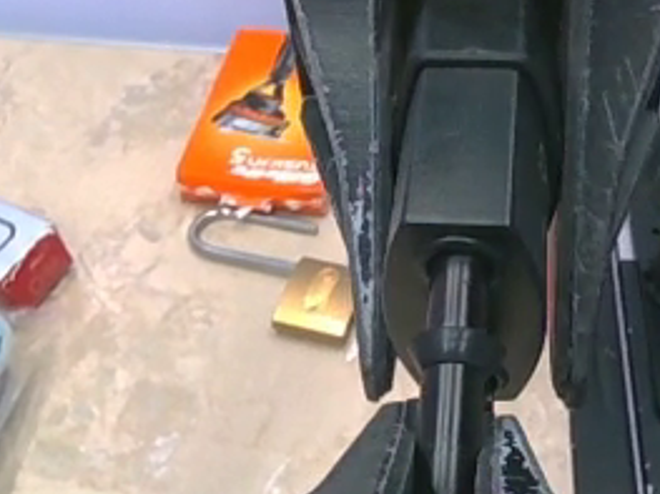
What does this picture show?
A black gripper is held over a beige surface with a brass padlock and an orange packet on it.
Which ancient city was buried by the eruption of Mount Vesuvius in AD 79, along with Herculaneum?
Pompeii
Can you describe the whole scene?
A black mechanical gripper fills much of the right side of the view, above a mottled beige surface. Near the middle lie an open brass padlock and an orange packet with a picture of a razor on it. Part of a red and white box shows at the left edge.
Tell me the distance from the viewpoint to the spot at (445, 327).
13 cm
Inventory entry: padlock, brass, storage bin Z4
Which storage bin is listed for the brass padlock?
The padlock is listed in storage bin Z4.
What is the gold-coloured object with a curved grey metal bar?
It is an open padlock.
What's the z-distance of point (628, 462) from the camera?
53 cm
